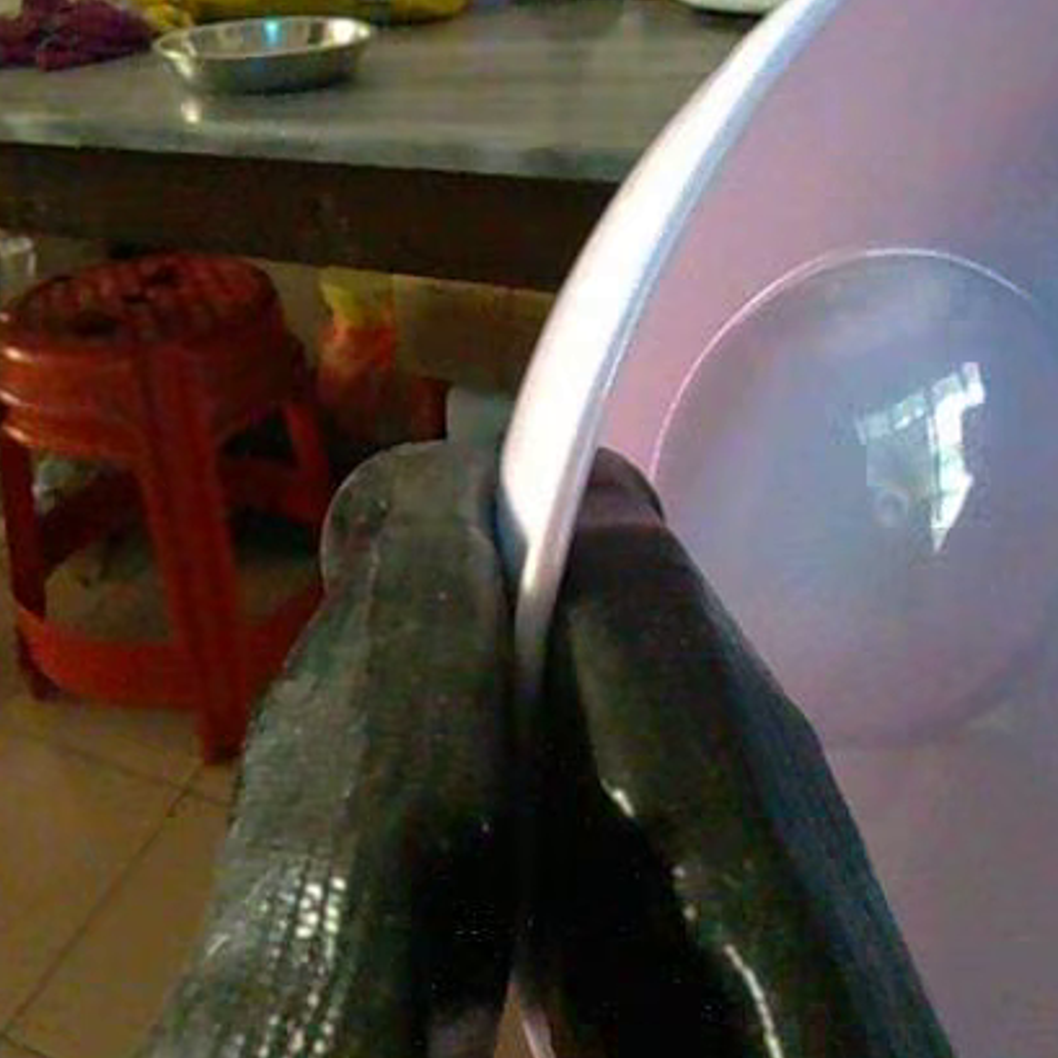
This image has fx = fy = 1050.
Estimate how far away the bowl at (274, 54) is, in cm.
72.1
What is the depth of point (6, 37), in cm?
84.9
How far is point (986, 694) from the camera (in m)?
0.146
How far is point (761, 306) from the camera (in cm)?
13.0
